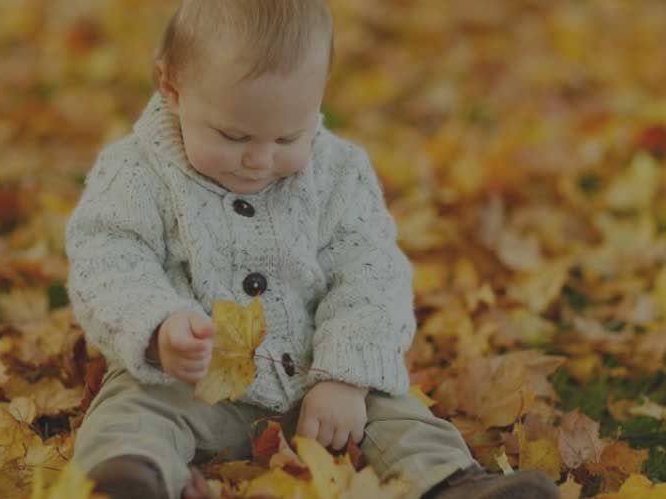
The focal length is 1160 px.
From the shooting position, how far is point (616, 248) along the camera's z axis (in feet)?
11.2

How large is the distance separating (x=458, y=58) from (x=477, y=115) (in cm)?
61

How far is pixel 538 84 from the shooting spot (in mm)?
4891

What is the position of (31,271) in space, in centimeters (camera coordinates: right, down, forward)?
(-79, 6, 303)

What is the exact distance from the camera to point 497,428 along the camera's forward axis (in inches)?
96.4

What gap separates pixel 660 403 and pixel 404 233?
3.22 feet

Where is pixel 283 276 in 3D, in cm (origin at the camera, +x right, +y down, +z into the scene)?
(-10, 5, 222)

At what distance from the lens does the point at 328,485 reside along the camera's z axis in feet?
6.30

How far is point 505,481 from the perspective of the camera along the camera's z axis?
1.90 m

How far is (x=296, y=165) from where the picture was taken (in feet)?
6.94

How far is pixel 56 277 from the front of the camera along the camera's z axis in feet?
10.0

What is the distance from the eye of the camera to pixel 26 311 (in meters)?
2.85

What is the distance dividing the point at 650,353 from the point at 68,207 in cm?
173

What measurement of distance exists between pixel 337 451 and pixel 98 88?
9.46 feet

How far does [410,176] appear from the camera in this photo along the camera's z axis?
390 centimetres

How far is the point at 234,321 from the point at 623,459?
81cm

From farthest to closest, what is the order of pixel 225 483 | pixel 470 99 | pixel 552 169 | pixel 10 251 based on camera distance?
pixel 470 99 → pixel 552 169 → pixel 10 251 → pixel 225 483

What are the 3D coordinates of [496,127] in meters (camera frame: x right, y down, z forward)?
(0.63, -0.47, 4.48)

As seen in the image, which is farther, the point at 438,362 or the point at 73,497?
the point at 438,362

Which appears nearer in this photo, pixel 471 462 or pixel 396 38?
pixel 471 462

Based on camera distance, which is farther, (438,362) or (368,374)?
(438,362)

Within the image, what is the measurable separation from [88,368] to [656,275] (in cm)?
168

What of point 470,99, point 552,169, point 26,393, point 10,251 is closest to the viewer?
point 26,393
